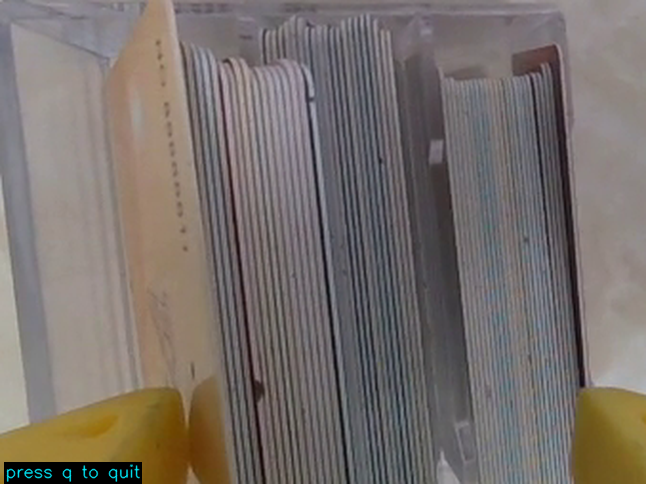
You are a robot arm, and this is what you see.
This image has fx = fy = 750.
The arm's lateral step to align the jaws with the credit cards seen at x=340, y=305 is 0.2 inches to the left.
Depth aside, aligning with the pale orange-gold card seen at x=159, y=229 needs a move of 1.3 inches to the left and 0.5 inches up.
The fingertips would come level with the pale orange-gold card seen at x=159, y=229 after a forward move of 0.9 inches.
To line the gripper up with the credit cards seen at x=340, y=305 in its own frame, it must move 0.2 inches up.
